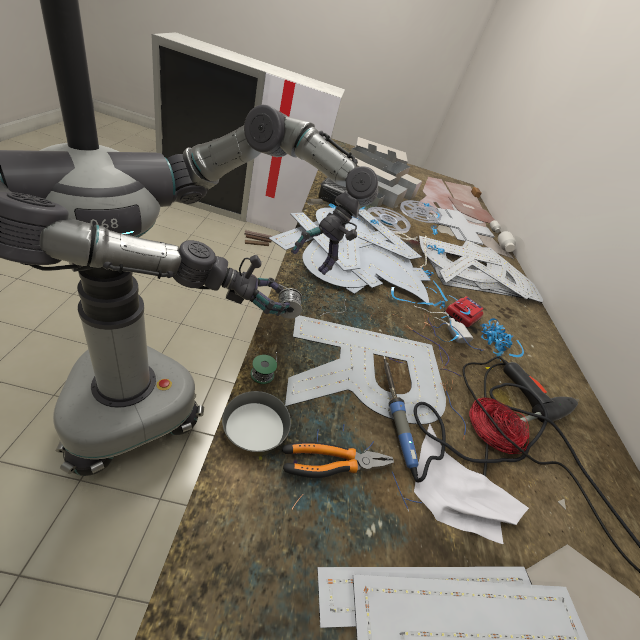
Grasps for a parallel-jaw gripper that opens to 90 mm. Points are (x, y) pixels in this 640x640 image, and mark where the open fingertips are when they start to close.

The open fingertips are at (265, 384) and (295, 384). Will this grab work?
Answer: No

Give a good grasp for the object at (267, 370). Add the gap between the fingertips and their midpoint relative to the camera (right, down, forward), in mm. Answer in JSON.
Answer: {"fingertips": [[246, 368], [279, 375]], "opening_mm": 65, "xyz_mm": [-109, 100, 687]}

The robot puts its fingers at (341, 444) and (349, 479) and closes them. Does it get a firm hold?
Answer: Yes

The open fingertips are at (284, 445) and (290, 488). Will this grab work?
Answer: No

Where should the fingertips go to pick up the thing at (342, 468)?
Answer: [[336, 442], [343, 480]]

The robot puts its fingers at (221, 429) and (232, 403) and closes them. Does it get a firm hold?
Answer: No

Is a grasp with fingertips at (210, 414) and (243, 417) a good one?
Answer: Yes

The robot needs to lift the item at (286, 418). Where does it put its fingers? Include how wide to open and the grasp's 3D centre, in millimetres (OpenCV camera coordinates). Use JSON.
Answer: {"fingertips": [[259, 413], [269, 391]], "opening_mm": 50, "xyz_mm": [-99, 147, 640]}

